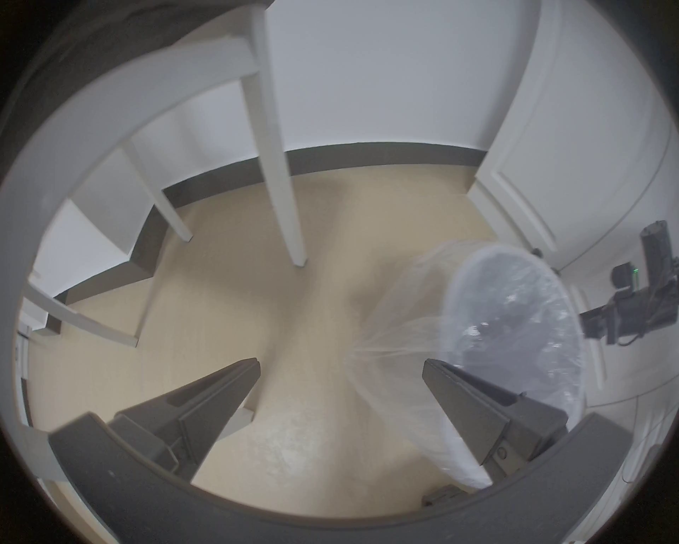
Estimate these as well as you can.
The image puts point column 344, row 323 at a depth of 35.4 cm.
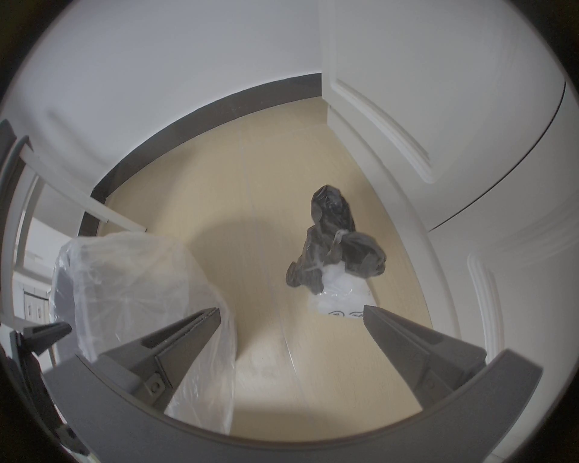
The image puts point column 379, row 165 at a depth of 25.0 cm.
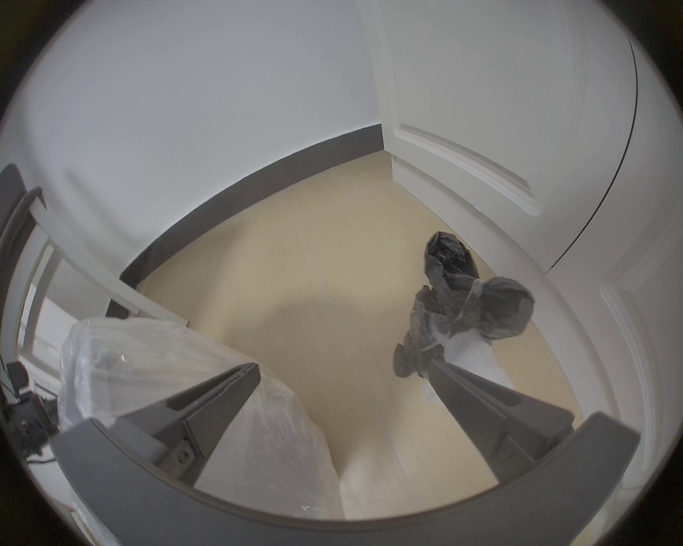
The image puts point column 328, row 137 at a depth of 49.0 cm.
